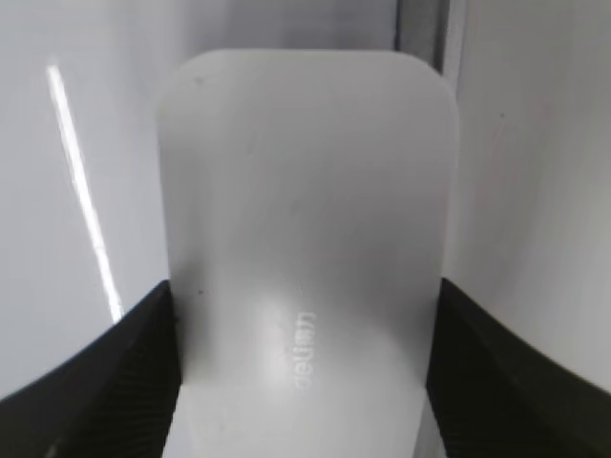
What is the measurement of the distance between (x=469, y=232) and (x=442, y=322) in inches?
2.82

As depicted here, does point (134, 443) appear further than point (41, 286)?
No

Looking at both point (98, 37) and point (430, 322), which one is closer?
point (430, 322)

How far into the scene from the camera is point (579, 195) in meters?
0.15

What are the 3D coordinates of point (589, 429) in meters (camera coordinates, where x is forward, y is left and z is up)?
(0.060, -0.036, -0.028)

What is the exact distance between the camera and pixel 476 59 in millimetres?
142

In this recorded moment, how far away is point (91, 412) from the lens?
0.07 m

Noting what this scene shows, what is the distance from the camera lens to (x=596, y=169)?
0.496ft

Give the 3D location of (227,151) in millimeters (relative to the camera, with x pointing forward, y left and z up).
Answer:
(100, 17, 13)

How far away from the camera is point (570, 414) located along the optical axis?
0.06 metres

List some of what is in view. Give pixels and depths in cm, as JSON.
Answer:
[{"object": "eraser", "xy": [305, 211], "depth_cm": 10.4}]

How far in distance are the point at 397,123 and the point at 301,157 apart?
2.2 centimetres

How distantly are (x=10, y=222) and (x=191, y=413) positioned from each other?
116 millimetres

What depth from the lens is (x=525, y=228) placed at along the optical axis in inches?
6.37

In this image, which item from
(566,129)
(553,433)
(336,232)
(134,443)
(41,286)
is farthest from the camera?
(41,286)

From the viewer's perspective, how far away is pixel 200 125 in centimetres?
9.8

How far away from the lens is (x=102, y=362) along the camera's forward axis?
81mm

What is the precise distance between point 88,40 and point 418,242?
0.12 meters
